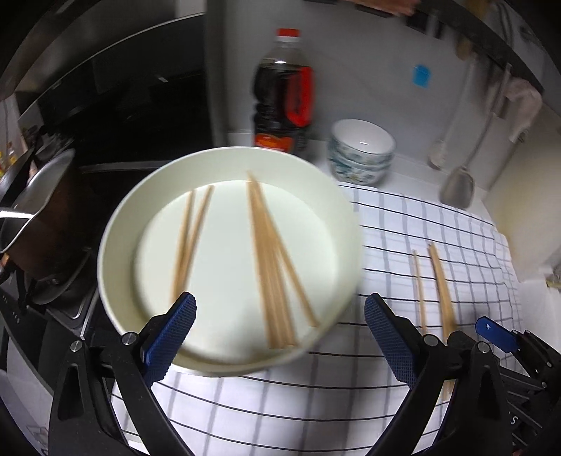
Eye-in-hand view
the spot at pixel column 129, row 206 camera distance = 23 cm
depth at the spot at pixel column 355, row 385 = 19 cm
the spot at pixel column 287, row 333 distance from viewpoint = 20 cm
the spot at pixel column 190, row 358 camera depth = 17 cm
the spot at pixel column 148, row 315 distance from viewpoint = 20 cm
